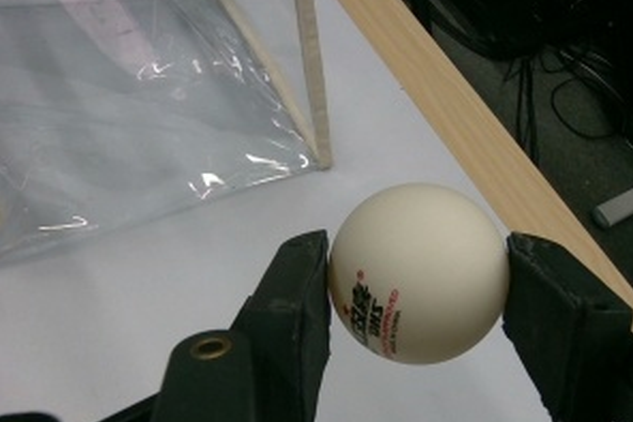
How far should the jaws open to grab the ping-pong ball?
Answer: 35 mm
